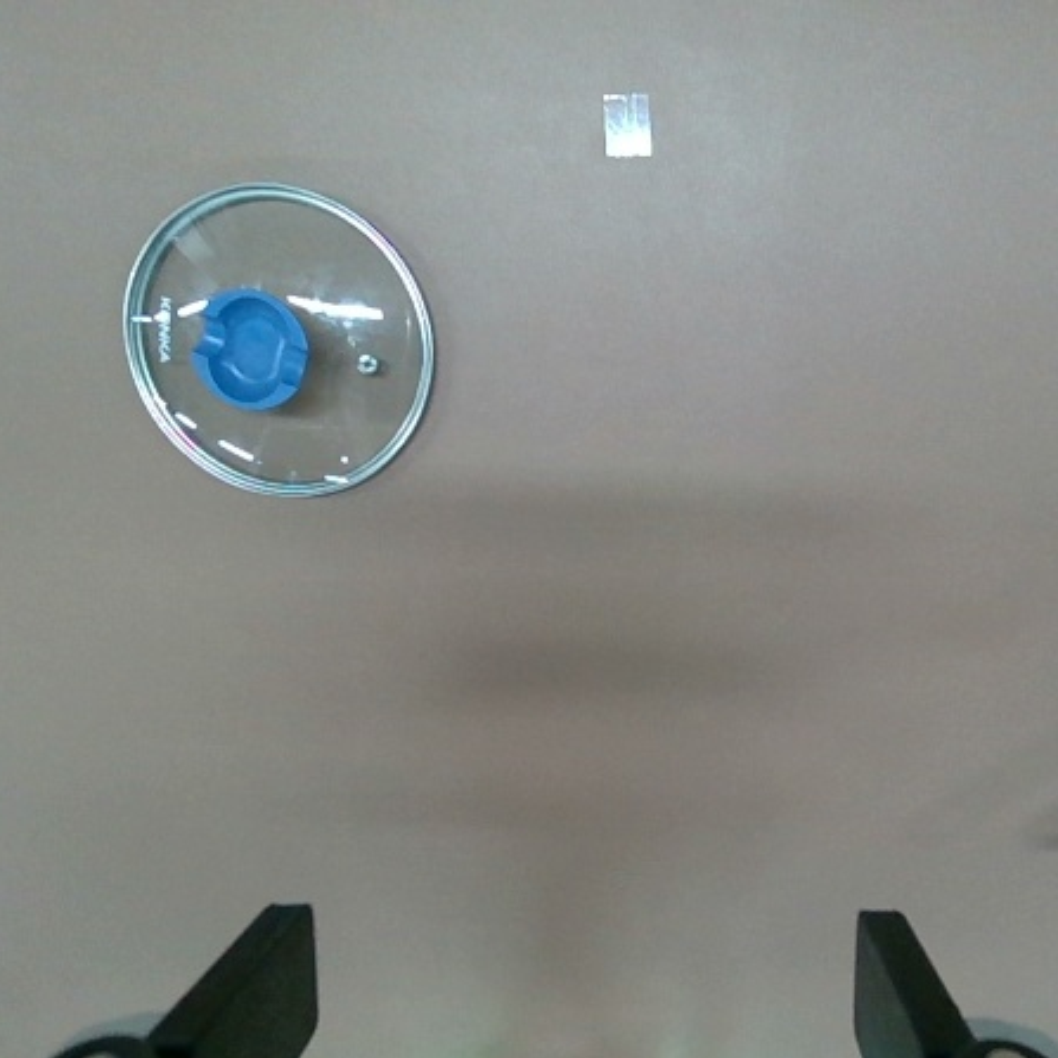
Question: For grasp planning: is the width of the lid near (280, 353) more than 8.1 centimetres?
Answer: yes

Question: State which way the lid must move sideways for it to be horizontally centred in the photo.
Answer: right

